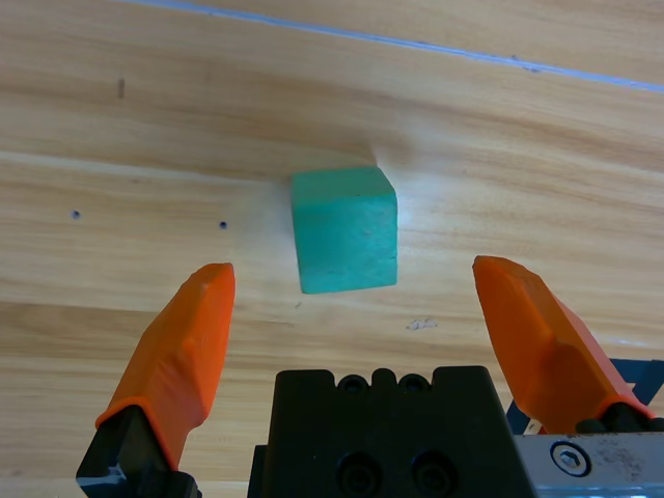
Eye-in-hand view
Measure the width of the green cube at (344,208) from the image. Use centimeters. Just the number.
3.9
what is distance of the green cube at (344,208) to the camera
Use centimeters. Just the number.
15.4
